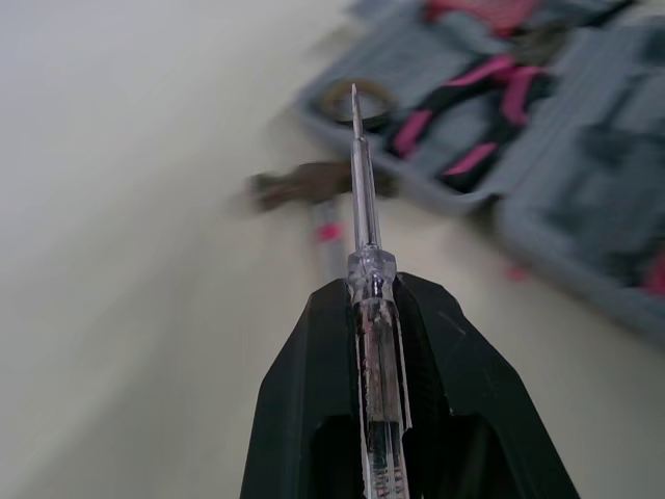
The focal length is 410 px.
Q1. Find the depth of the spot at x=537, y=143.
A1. 7.9 inches

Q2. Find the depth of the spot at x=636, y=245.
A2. 7.0 inches

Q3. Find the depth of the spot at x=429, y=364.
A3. 2.6 inches

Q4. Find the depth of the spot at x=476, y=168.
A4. 7.7 inches

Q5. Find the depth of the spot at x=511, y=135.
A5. 8.1 inches

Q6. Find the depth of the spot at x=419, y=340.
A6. 2.9 inches

